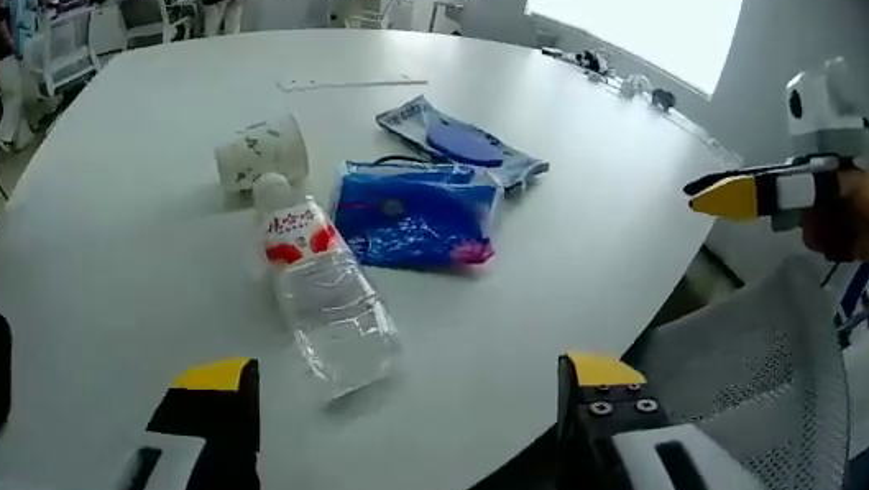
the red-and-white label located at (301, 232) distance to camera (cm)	20.4
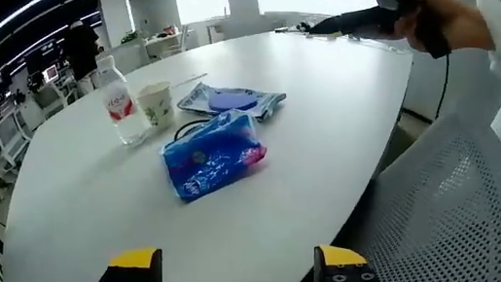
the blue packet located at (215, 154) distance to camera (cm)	27.5
